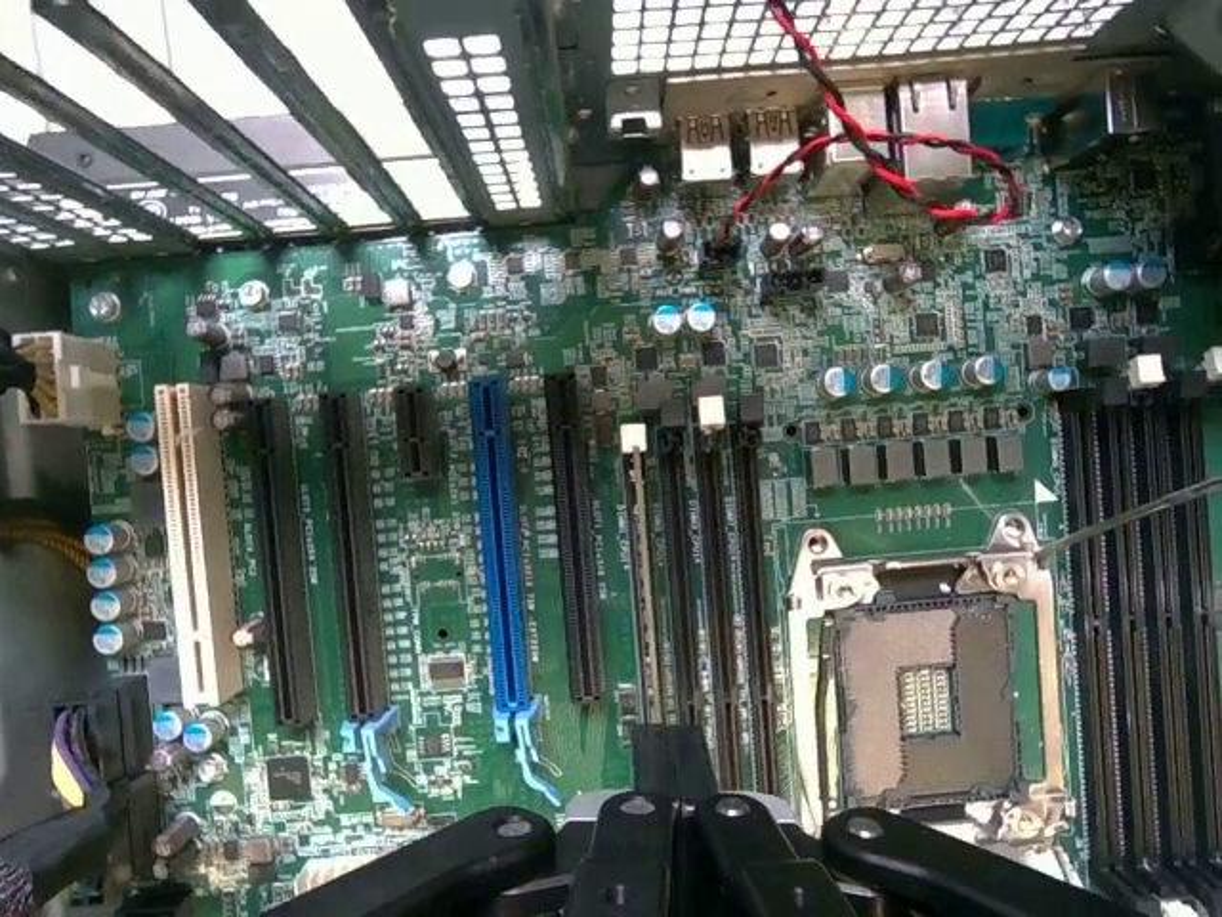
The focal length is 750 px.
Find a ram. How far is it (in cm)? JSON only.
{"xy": [640, 575], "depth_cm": 21.0}
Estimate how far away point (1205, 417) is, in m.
0.210
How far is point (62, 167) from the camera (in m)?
0.152
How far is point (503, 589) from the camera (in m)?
0.205
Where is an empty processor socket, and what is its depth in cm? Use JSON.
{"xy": [936, 698], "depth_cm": 21.3}
